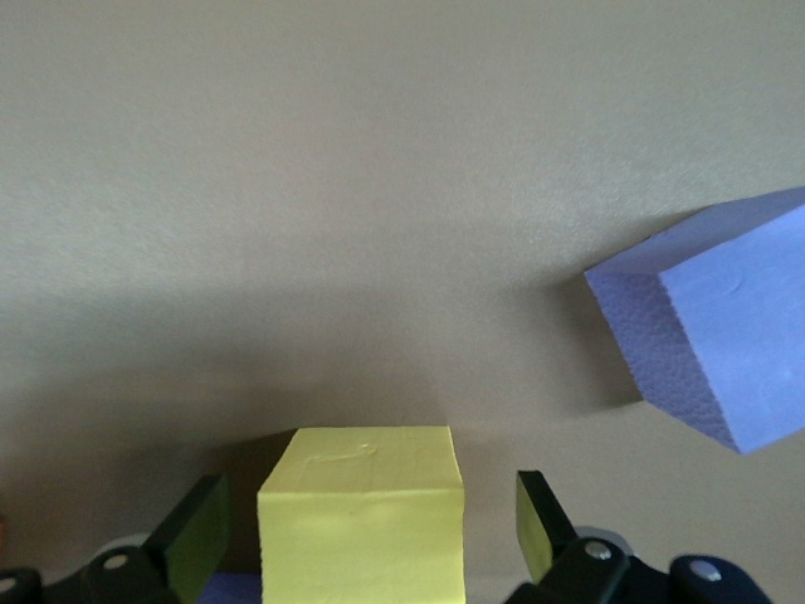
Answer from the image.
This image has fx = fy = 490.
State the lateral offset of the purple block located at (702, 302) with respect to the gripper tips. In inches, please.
3.7 inches right, roughly.
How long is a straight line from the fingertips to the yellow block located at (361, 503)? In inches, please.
The gap is 1.2 inches.
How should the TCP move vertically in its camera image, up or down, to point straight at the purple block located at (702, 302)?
Go up to aim at the purple block located at (702, 302).
